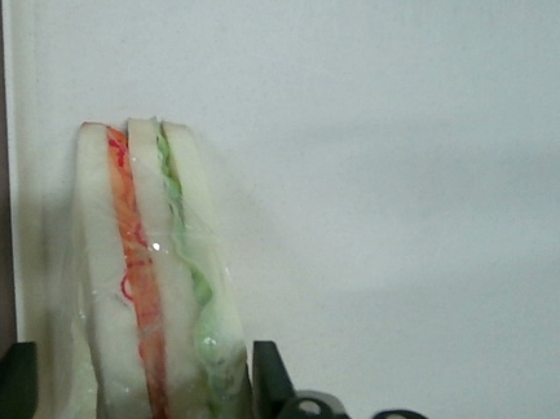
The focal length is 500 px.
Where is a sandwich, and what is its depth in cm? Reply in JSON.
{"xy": [151, 283], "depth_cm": 16.7}
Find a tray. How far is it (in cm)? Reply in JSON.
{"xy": [378, 101], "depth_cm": 25.2}
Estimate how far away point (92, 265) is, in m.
0.169
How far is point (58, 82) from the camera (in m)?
0.229
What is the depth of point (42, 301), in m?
0.222
